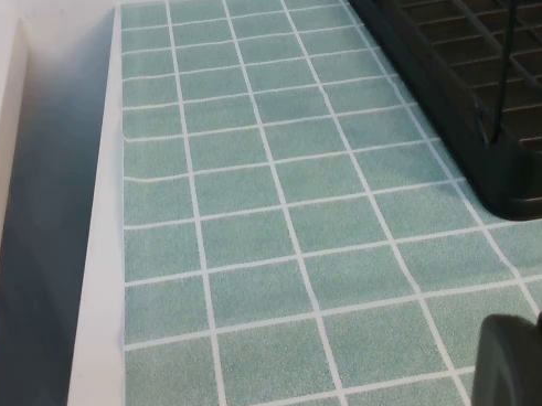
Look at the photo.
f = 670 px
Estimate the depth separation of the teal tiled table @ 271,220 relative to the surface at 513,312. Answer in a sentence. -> The teal tiled table @ 271,220 sits 0.058 metres further back.
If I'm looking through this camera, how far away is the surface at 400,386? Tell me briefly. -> About 0.283 metres from the camera.
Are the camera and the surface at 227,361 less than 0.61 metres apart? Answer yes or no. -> yes
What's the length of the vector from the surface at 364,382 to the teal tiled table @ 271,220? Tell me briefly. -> Somewhere around 0.113 metres.
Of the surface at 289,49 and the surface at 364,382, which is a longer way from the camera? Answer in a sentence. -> The surface at 289,49 is the farther one.
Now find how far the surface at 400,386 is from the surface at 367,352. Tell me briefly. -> ~0.021 metres
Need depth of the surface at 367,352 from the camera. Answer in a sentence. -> It's 0.297 metres away.
